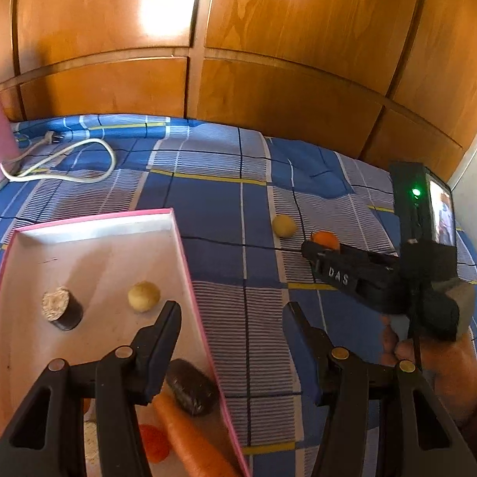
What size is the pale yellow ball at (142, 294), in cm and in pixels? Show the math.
True span ≈ 2.5 cm
Opposite edges: (134, 284), (153, 308)
Span in pixels = sqrt((153 - 134)^2 + (308 - 284)^2) = 31 px
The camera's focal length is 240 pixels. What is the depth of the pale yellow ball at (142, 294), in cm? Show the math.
Distance from the camera = focal length * true span / span in pixels = 240 * 2.5 / 31 = 19.4 cm
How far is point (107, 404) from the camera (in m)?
0.050
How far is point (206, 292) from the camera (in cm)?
21.4
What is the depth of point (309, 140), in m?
0.435
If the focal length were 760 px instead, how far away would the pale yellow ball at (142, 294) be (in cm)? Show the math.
Distance from the camera = focal length * true span / span in pixels = 760 * 2.5 / 31 = 61.3 cm
